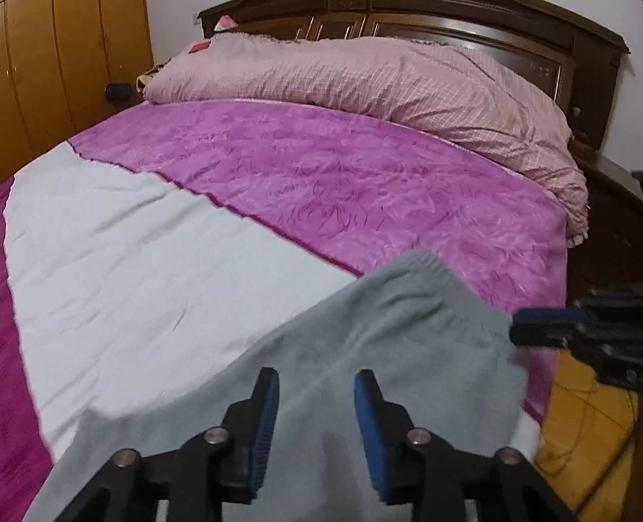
pixel of the bed cover	(136,266)
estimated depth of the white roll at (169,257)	not visible
the pink quilt at (376,86) depth from viewpoint	57.4 centimeters
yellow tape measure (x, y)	not in view
d(pixel (67,225), pixel (177,364))	34.8 centimeters
